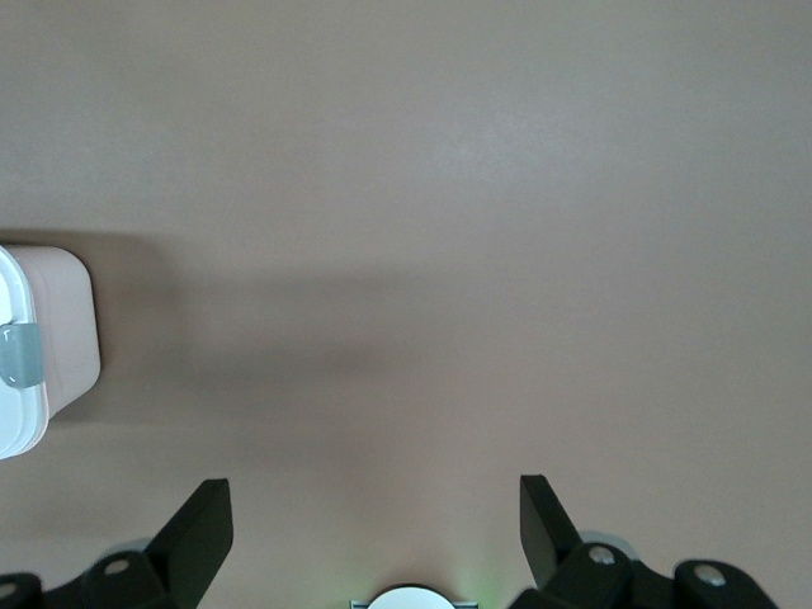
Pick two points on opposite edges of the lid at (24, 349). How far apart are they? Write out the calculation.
Actual size ≈ 18.9 cm
Endpoints: (24, 273), (24, 451)
Size in the image = 451 − 273 = 178 px
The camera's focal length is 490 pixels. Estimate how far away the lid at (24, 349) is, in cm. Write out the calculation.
Distance = focal length × actual size ÷ size in the image = 490 × 18.9 ÷ 178 = 52.0 cm
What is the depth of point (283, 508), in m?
0.69
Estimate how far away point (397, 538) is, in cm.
69.5
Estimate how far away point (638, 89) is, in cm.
55.8
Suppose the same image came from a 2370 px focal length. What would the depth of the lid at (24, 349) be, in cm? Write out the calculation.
Distance = focal length × actual size ÷ size in the image = 2370 × 18.9 ÷ 178 = 251.6 cm
